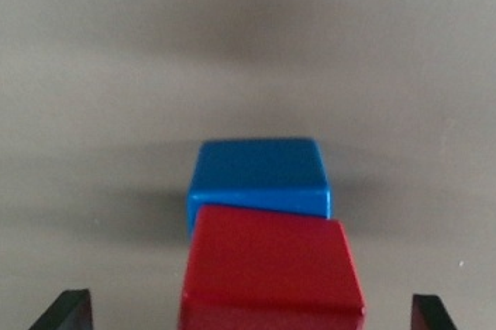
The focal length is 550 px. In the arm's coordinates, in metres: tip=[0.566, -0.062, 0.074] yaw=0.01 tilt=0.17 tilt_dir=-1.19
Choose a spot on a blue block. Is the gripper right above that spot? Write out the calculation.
Blue block: pixel (278, 175)
Going straight down, the gripper lands at: (256, 306)
Error right in the picture ≈ 0.009 m
Error up in the picture ≈ 0.024 m
Picture right, in the arm's axes = (cos(yaw), sin(yaw)) = (cos(0.01), sin(0.01)) = (1.000, 0.010)
Picture up, in the arm's axes = (-sin(yaw), cos(yaw)) = (-0.010, 1.000)
Move = error right × picture right + error up × picture up = 0.009 × (1.000, 0.010) + 0.024 × (-0.010, 1.000) = (0.009, 0.024) m
New position = tip + move = (0.566, -0.062) + (0.009, 0.024) = (0.575, -0.038) m
Length of the move = √(0.009² + 0.024²) = 0.026 m
Lined up (within 0.02 m)? 0.026 ≥ 0.02, so no
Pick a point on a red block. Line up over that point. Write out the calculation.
Red block: pixel (271, 313)
Going straight down, the gripper lands at: (256, 306)
Error right in the picture ≈ 0.004 m
Error up in the picture ≈ 0.012 m
Picture right, in the arm's axes = (cos(yaw), sin(yaw)) = (cos(0.01), sin(0.01)) = (1.000, 0.010)
Picture up, in the arm's axes = (-sin(yaw), cos(yaw)) = (-0.010, 1.000)
Move = error right × picture right + error up × picture up = 0.004 × (1.000, 0.010) + 0.012 × (-0.010, 1.000) = (0.004, 0.012) m
New position = tip + move = (0.566, -0.062) + (0.004, 0.012) = (0.570, -0.050) m
Length of the move = √(0.004² + 0.012²) = 0.013 m
Lined up already (within 0.02 m)? 0.013 < 0.02, so yes
